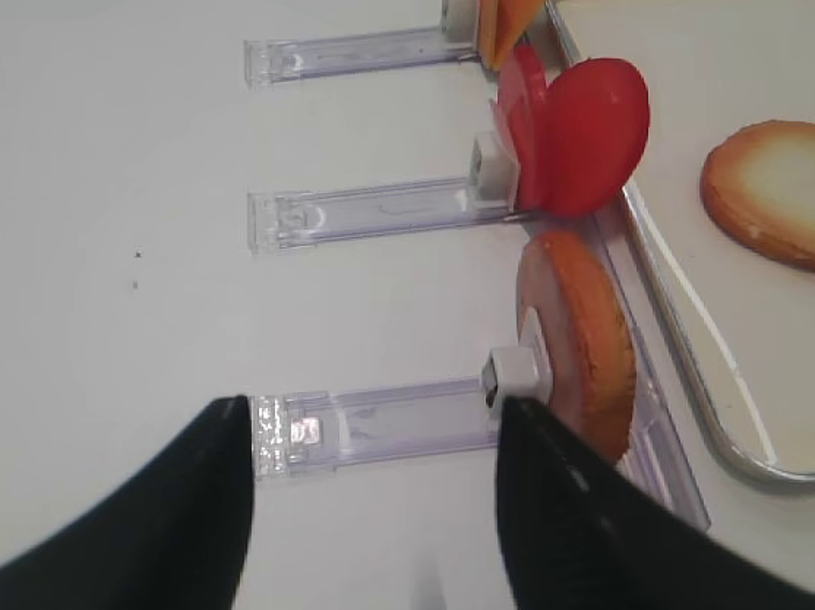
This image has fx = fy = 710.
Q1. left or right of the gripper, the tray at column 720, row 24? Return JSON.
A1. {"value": "right"}

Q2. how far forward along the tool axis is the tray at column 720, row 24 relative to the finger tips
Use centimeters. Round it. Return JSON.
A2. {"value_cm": 36}

